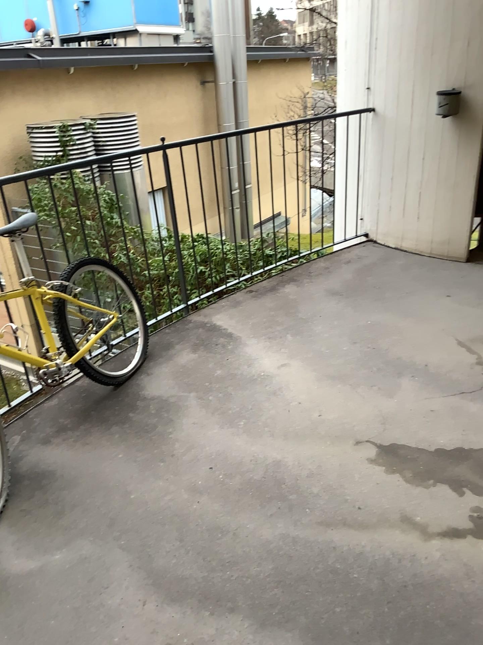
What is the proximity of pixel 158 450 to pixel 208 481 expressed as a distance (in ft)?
0.92

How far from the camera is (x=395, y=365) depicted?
8.74ft

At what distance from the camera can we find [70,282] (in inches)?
97.5

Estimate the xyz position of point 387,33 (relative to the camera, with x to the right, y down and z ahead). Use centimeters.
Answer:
(103, -198, 375)

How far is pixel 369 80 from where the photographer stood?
13.1ft

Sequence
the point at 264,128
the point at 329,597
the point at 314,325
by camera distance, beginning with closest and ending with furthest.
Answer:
1. the point at 329,597
2. the point at 314,325
3. the point at 264,128

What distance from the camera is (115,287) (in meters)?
2.81

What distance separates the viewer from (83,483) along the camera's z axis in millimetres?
1991

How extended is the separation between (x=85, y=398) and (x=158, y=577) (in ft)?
3.62

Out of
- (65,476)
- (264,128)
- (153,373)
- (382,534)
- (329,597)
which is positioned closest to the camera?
(329,597)

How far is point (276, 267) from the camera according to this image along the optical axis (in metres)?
3.94

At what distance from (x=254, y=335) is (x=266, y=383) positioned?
1.67 feet

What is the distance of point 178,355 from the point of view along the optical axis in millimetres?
2852

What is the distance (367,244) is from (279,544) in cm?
316

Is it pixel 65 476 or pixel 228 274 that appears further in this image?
pixel 228 274

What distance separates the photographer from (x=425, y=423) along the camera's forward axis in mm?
2221

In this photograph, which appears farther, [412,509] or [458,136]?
[458,136]

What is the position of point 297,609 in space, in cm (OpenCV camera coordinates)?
(16, 82, 150)

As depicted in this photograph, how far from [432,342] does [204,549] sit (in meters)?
1.73

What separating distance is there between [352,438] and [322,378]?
47cm

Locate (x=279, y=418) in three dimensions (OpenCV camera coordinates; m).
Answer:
(0.17, 0.45, 2.32)

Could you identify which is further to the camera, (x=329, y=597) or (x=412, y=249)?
(x=412, y=249)

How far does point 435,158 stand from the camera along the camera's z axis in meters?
3.75
